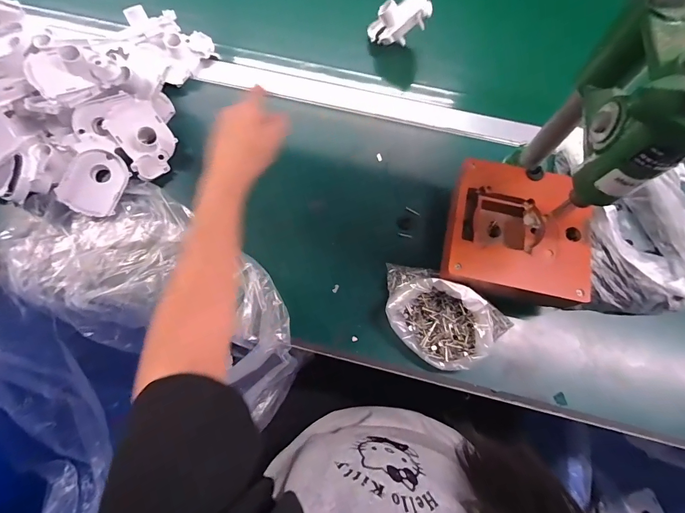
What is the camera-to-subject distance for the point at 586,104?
0.33m

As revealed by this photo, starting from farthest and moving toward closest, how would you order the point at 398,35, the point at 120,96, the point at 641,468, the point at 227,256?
the point at 641,468, the point at 398,35, the point at 120,96, the point at 227,256

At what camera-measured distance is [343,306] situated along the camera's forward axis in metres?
0.46

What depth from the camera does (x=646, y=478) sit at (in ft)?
2.35

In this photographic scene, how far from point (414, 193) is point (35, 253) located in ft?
1.62

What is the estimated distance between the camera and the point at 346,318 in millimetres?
453

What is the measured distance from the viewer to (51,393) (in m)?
0.64

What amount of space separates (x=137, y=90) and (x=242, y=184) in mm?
275

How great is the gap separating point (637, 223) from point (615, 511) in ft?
1.87

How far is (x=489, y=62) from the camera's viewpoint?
0.89 meters

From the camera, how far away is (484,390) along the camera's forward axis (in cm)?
41.7

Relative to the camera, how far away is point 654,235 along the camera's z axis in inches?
18.25

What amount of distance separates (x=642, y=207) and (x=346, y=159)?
0.39 m

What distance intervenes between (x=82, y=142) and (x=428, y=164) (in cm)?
45.9

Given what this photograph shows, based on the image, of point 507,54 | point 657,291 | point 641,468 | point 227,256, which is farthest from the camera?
point 507,54

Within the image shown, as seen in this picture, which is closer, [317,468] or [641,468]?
[317,468]

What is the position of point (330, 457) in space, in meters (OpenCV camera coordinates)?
(-0.010, 0.162, 0.293)

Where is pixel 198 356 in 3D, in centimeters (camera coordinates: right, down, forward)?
(-14.8, 10.3, 37.2)

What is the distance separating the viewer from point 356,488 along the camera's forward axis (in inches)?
10.23

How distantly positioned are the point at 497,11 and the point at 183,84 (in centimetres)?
71.3

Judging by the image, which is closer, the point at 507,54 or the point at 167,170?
the point at 167,170

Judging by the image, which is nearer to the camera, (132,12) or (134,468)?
(134,468)

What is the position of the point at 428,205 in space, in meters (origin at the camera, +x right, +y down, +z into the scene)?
(0.116, -0.069, 0.488)
